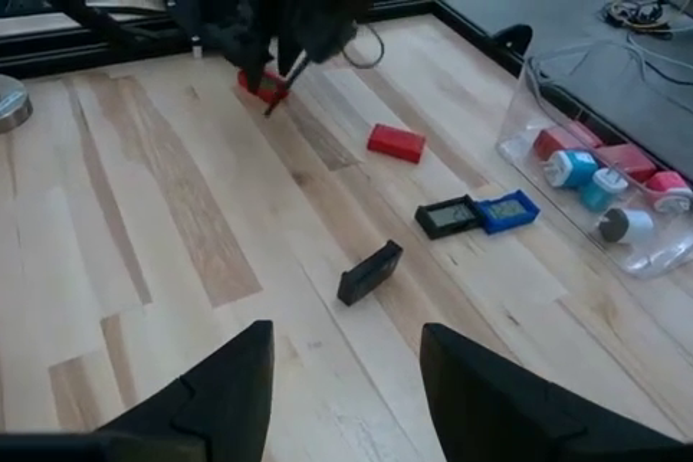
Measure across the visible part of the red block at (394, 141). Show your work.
True size ≈ 6.1 cm
Endpoints: (371, 135), (422, 150)
Size in pixels = √((422 − 371)² + (150 − 135)²) = 53 px
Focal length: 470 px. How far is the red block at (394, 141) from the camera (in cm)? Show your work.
Depth = focal length × true size ÷ size in pixels = 470 × 6.1 ÷ 53 = 54.1 cm
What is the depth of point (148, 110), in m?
0.557
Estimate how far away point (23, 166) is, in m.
0.480
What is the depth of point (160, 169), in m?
0.495
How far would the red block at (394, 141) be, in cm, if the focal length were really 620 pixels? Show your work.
Depth = focal length × true size ÷ size in pixels = 620 × 6.1 ÷ 53 = 71.4 cm
